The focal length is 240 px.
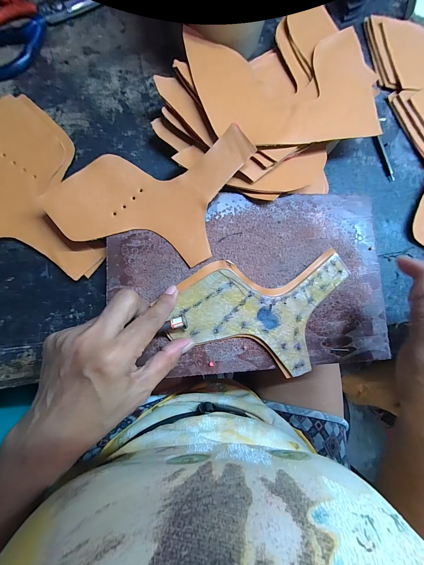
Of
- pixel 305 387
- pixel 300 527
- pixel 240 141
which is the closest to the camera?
pixel 300 527

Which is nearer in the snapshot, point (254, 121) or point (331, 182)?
point (254, 121)

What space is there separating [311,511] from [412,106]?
1.443ft

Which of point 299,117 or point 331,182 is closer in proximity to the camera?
point 299,117

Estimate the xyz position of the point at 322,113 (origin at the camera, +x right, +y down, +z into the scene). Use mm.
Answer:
(119, -183, 264)

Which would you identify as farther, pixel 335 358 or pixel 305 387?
pixel 305 387

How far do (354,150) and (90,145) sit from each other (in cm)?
31.3

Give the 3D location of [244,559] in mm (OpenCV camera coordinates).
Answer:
(15, 131, 116)

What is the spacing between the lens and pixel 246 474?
0.155m

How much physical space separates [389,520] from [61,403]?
8.29 inches

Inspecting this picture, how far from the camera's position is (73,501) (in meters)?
0.141

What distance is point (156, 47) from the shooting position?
0.286 metres

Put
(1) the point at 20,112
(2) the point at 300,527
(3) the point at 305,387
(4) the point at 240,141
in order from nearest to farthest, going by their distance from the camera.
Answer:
(2) the point at 300,527 → (4) the point at 240,141 → (1) the point at 20,112 → (3) the point at 305,387

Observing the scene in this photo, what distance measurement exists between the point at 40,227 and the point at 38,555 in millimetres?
235

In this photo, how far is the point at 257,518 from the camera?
5.07 inches

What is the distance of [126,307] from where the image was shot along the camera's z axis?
0.186 meters

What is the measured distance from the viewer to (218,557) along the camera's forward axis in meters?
0.116

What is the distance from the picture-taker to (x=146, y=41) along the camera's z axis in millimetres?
286

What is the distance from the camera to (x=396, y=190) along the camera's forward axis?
0.308 m

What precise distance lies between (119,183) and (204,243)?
0.325ft

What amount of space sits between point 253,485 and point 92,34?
45.8 centimetres

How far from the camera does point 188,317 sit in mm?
227

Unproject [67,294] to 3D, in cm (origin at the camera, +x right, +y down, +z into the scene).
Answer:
(-14.1, 1.2, 23.9)
